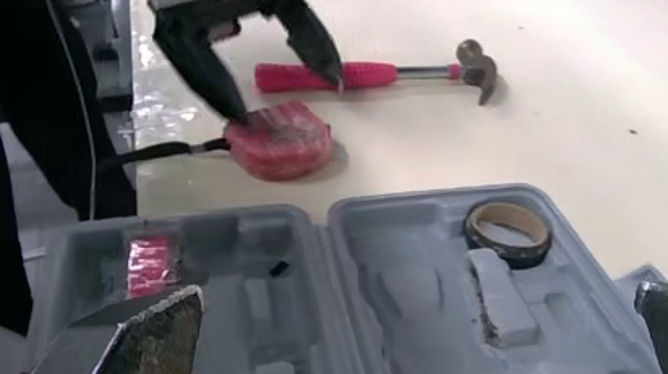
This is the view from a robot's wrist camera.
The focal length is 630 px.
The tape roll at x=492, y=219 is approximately 43 mm in width.
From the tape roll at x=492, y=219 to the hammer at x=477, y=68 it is 173 mm.
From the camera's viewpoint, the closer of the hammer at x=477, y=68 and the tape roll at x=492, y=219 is the tape roll.
